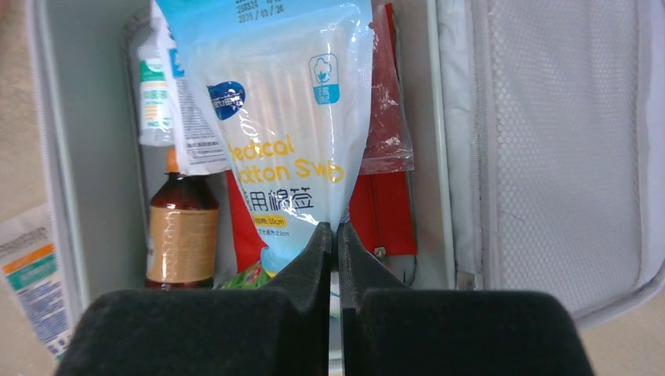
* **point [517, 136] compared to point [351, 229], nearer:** Point [351, 229]
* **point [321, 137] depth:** 5.2 in
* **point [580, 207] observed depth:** 8.6 in
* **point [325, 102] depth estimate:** 5.0 in
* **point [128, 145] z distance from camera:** 9.2 in
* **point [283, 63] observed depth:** 5.0 in
